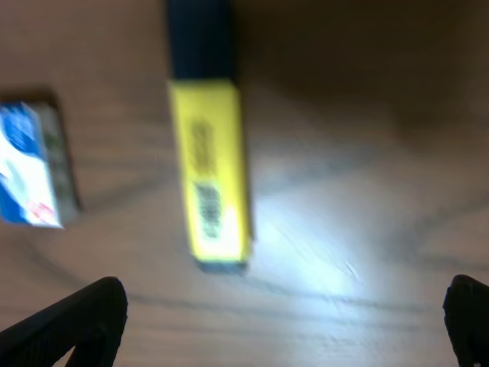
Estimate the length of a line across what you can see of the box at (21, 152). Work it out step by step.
Physical size ≈ 5.3 cm
Opposite edges: (9, 103), (39, 225)
Size in the image = √((39 - 9)² + (225 - 103)²) = 126 px
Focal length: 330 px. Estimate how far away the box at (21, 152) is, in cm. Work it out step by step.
Depth = focal length · physical size / size in the image = 330 · 5.3 / 126 = 13.9 cm
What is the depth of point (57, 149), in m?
0.147
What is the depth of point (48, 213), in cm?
14.6
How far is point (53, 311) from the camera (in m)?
0.071
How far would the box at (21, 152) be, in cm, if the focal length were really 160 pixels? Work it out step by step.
Depth = focal length · physical size / size in the image = 160 · 5.3 / 126 = 6.7 cm
